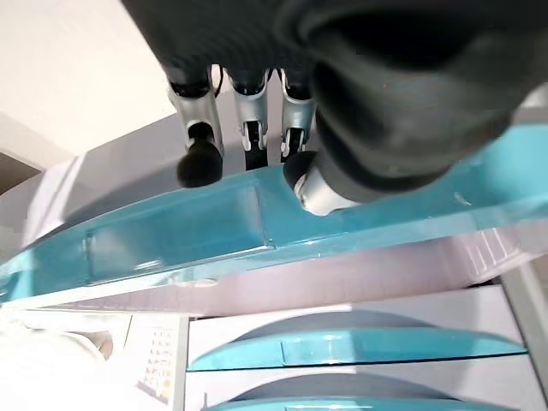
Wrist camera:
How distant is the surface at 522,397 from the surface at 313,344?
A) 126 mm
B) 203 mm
B)

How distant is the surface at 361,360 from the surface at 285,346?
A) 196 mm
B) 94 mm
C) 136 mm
B)

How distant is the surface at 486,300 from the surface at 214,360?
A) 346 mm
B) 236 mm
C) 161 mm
A)

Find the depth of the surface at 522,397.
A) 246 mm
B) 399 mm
A)

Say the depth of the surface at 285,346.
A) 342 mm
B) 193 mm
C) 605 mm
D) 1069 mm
A)

